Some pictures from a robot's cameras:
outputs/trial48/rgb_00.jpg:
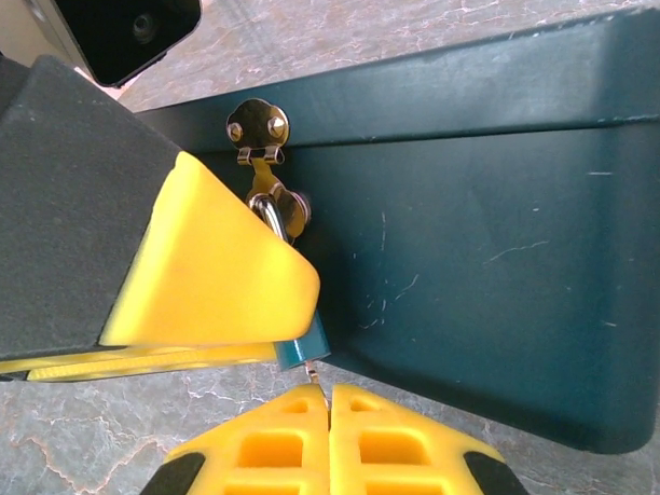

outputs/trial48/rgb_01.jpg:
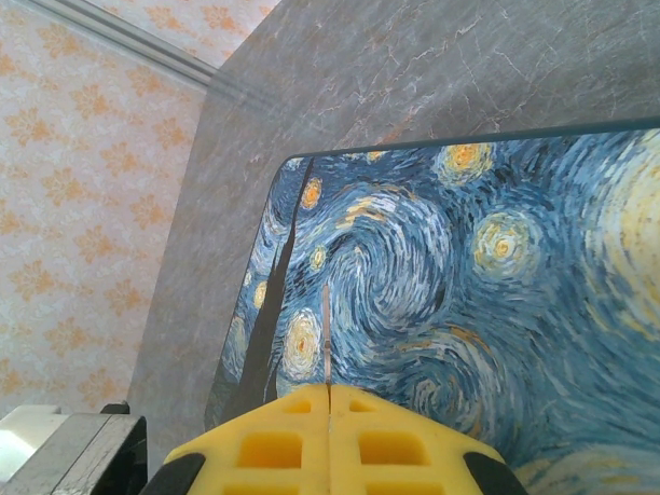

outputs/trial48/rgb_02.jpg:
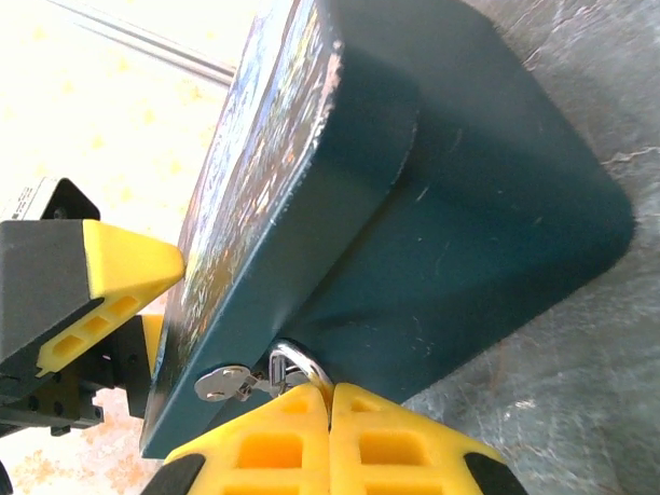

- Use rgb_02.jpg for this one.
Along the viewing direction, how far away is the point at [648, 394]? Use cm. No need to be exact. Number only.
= 8
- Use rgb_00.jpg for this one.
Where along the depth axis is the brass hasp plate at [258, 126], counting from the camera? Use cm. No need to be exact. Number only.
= 11
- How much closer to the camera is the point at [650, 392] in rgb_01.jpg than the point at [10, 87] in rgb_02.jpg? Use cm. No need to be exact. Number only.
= 57
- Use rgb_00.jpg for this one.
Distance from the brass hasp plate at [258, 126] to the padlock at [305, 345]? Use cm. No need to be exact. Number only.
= 6
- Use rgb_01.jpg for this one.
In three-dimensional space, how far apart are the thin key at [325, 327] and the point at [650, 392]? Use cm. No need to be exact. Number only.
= 8
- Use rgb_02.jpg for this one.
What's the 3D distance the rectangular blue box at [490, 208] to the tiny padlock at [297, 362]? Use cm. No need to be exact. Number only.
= 6
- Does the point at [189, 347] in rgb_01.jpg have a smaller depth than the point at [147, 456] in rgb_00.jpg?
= No
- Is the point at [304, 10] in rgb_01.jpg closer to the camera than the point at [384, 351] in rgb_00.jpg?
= No
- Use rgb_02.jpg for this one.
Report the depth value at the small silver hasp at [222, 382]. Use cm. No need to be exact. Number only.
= 11
